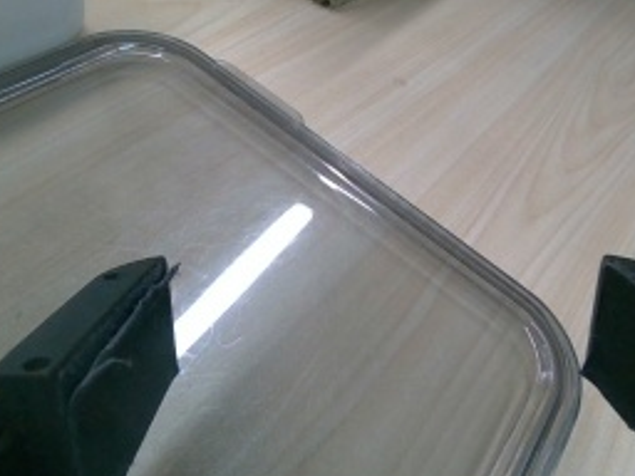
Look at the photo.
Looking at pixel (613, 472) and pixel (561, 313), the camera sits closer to pixel (613, 472).
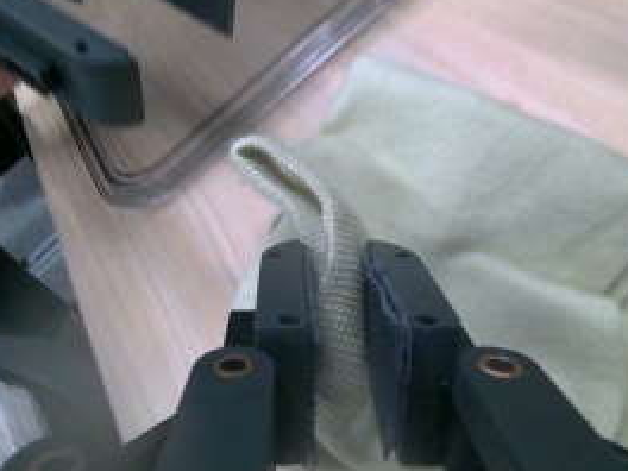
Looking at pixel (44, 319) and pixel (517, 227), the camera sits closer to pixel (517, 227).
